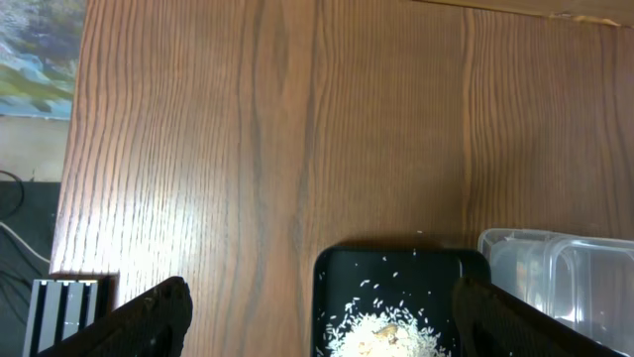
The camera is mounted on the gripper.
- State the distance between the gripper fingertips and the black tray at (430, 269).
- 31 cm
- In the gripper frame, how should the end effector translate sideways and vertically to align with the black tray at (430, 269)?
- 13 cm right and 18 cm down
